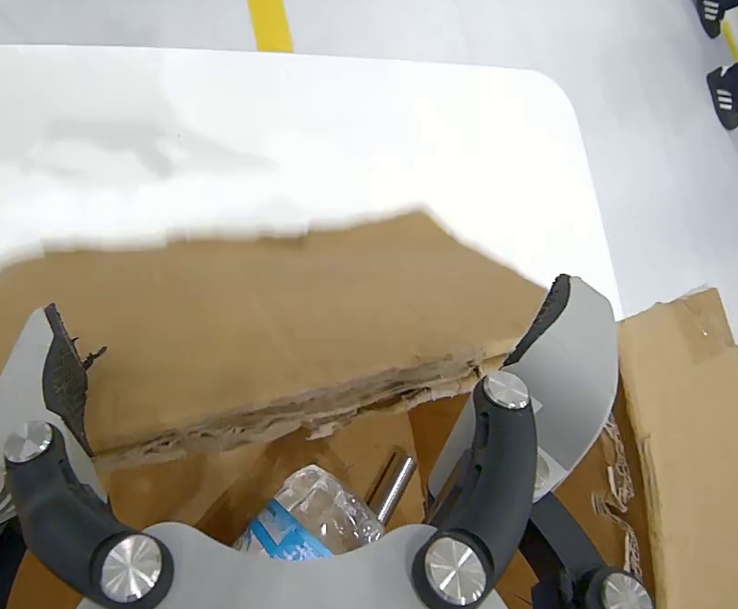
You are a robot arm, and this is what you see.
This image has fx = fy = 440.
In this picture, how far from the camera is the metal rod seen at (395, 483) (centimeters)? 30.2 cm
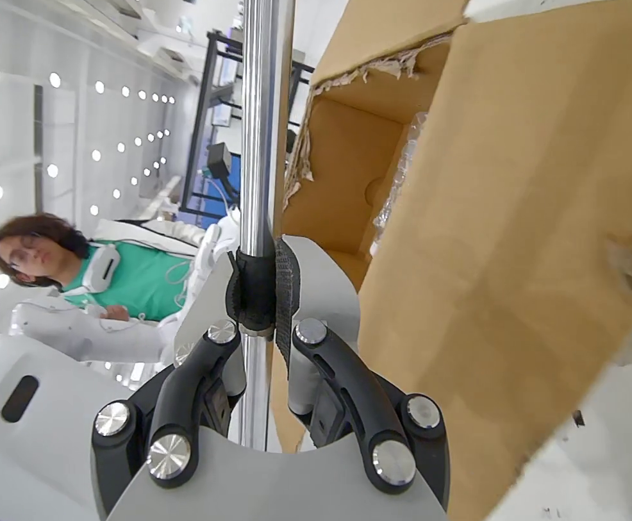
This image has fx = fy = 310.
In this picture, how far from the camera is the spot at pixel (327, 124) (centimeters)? 43.2 cm
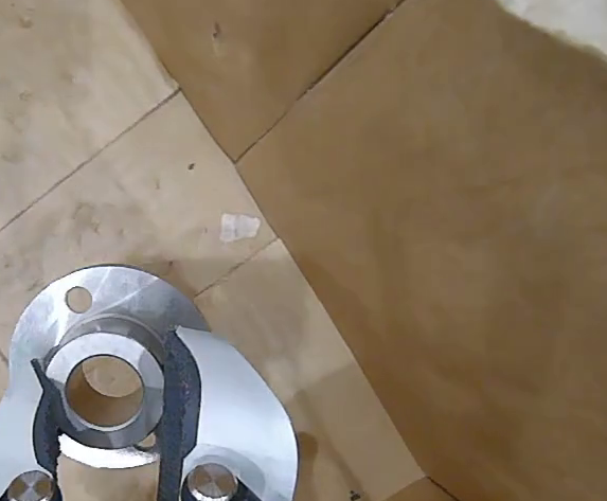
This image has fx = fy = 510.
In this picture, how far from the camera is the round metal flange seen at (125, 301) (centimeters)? 11.9 cm
